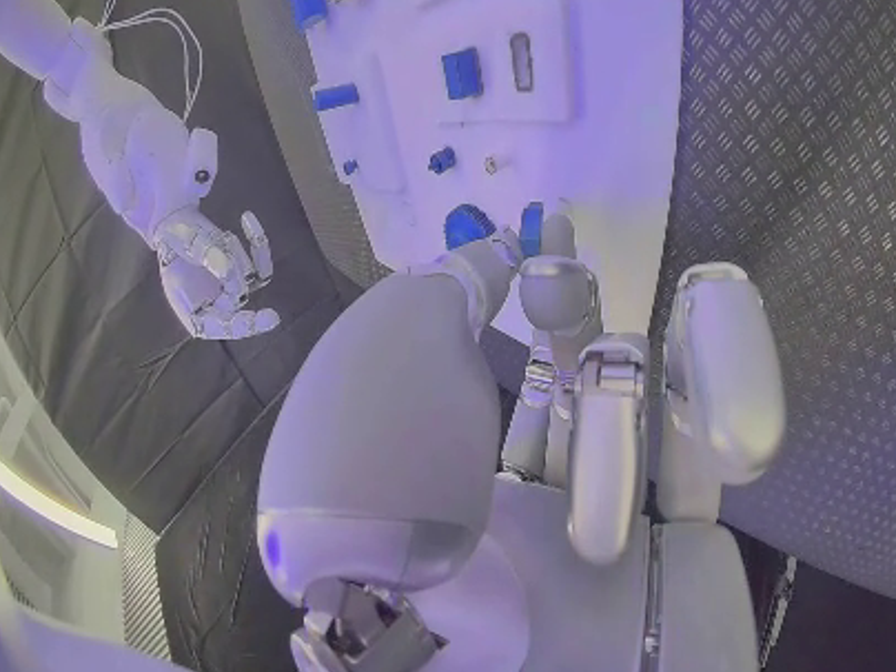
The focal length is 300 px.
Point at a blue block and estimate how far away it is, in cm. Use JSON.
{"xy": [462, 69], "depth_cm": 14.2}
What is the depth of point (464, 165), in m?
0.21
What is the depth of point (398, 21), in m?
0.17
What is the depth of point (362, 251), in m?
0.48
